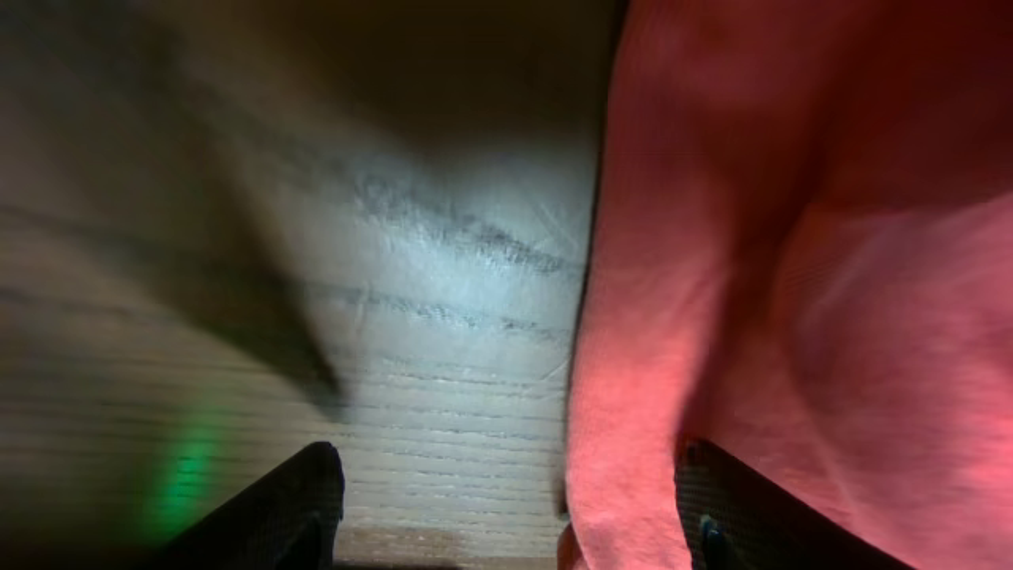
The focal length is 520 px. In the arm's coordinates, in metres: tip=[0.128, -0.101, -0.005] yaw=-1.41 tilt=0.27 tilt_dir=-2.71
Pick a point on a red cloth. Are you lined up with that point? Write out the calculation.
Red cloth: pixel (796, 325)
Where the gripper would land: (502, 419)
Gap right in the image ≈ 0.048 m
Gap up in the image ≈ 0.029 m
Image right, in the arm's axes = (cos(yaw), sin(yaw)) = (cos(-1.41), sin(-1.41)) = (0.160, -0.987)
Image up, in the arm's axes = (-sin(yaw), cos(yaw)) = (0.987, 0.160)
Move = gap right · image right + gap up · image up = 0.048 · (0.160, -0.987) + 0.029 · (0.987, 0.160) = (0.036, -0.043) m
New position = tip + move = (0.128, -0.101) + (0.036, -0.043) = (0.164, -0.144) m
Length of the move = √(0.036² + (-0.043)²) = 0.056 m
Lined up (within 0.02 m)? 0.056 ≥ 0.02, so no
